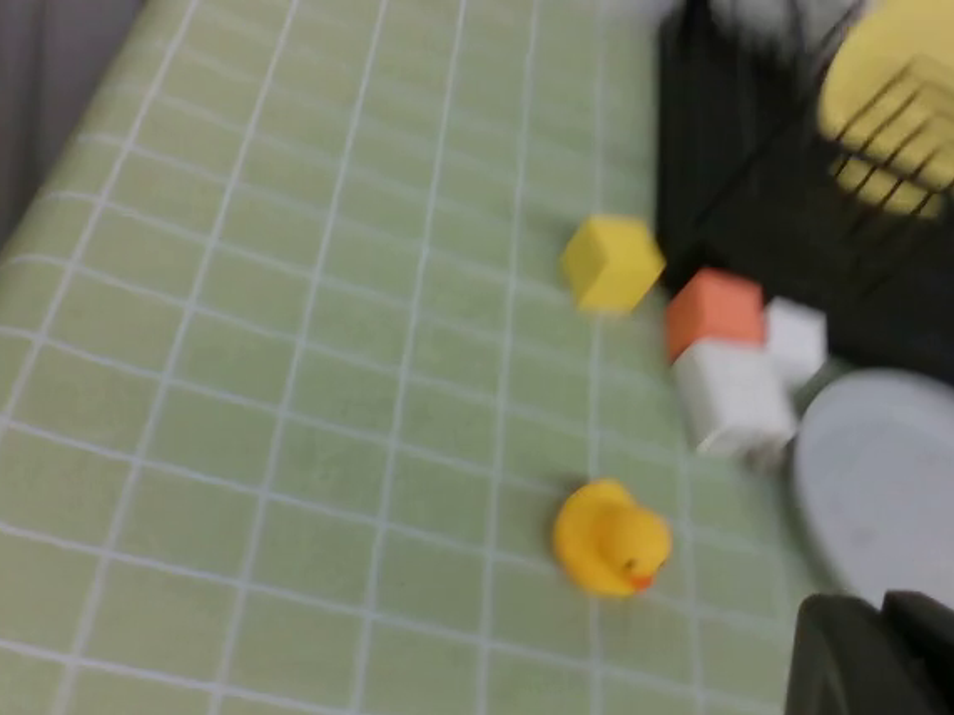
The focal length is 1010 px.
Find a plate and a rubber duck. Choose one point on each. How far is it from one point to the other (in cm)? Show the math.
Plate: pixel (913, 486), depth ≈ 54.8 cm
Rubber duck: pixel (612, 533), depth ≈ 41.7 cm
Difference across the image ≈ 17.9 cm
Depth difference = 54.8 − 41.7 = 13.1 cm
Straight-line distance = √(difference across the image² + depth difference²) = √(17.9² + 13.1²) = 22.2 cm
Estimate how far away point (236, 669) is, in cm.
36.0
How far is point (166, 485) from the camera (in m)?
0.390
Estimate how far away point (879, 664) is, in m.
0.093
